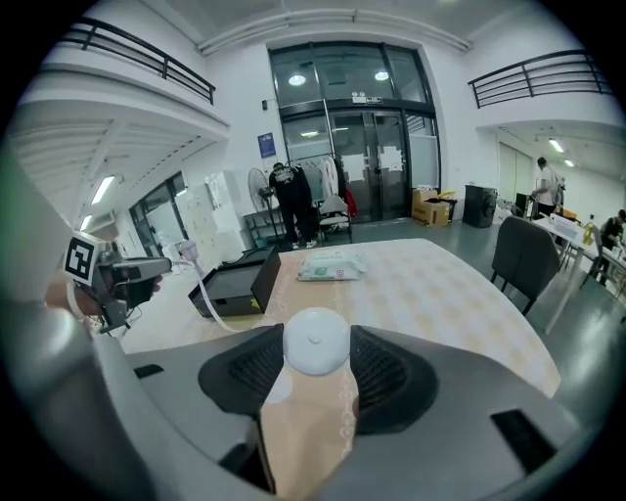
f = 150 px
Give the pixel coordinates of the round white tape measure.
Answer:
(316, 337)
